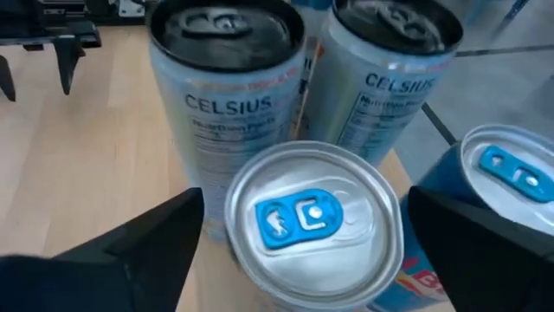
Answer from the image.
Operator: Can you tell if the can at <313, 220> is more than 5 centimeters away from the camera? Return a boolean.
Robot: True
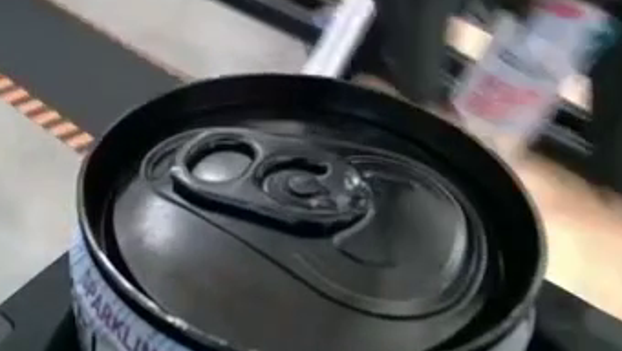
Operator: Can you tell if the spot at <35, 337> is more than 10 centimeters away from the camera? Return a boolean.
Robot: False
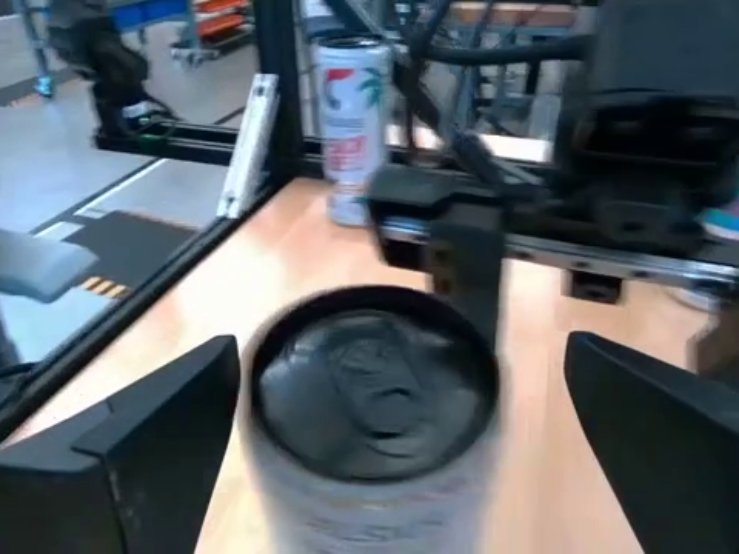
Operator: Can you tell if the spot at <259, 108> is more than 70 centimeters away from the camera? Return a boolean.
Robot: False
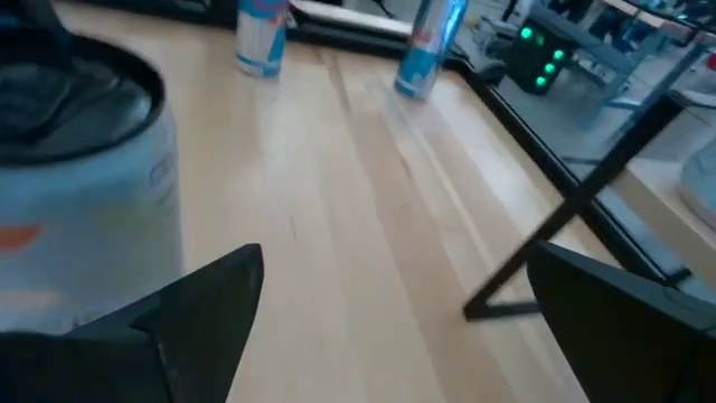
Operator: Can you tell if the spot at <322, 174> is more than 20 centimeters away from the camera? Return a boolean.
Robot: True
